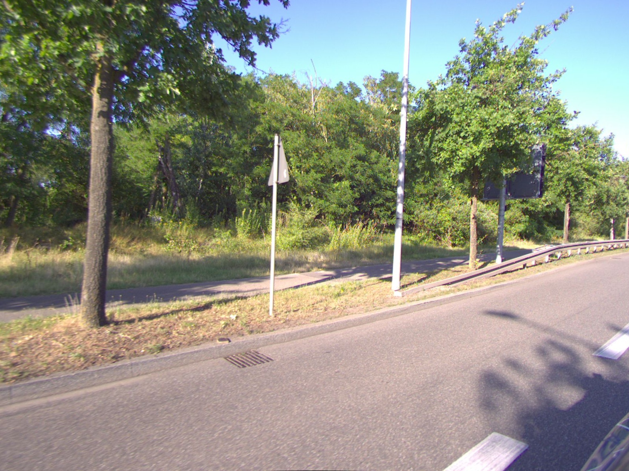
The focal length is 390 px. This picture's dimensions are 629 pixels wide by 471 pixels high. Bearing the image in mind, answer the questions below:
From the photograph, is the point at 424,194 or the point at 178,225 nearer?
the point at 178,225

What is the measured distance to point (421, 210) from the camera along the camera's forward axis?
2357cm

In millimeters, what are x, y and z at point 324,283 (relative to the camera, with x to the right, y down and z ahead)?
(240, 1092, 9289)

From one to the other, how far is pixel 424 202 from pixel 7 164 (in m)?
19.8

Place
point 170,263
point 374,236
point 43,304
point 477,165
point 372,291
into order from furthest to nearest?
point 374,236 → point 477,165 → point 170,263 → point 372,291 → point 43,304

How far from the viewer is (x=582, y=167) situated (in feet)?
62.4

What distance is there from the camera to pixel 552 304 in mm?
7993

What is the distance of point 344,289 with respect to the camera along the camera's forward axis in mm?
8613

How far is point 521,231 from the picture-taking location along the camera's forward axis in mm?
31536

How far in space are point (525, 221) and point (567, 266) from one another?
17.6 meters

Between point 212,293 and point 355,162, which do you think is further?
point 355,162

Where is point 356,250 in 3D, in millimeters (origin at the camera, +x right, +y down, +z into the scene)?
(1717, 603, 16045)

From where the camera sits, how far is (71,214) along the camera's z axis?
67.8 feet

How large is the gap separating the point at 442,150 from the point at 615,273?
8.46 m

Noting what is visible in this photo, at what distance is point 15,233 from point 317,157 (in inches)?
487

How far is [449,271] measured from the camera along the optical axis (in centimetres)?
1196

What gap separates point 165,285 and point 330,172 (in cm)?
1437

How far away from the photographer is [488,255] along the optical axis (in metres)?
18.1

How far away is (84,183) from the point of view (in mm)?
24907

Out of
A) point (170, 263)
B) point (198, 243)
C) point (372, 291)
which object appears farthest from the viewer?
point (198, 243)

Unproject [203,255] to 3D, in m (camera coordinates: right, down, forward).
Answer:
(-4.00, 0.69, 14.06)

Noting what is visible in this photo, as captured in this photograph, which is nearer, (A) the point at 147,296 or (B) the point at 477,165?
(A) the point at 147,296

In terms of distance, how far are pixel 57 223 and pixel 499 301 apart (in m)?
16.8
